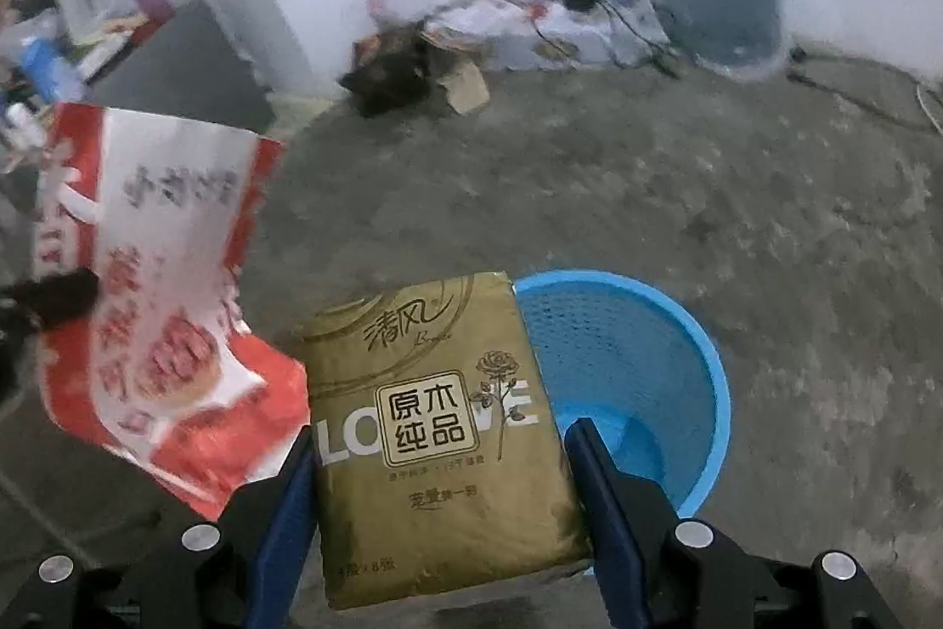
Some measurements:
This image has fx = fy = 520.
Find the gold tissue pack in the camera frame (x right, y down, z forward) and report its coordinates in meters.
0.000, 0.026, 0.102
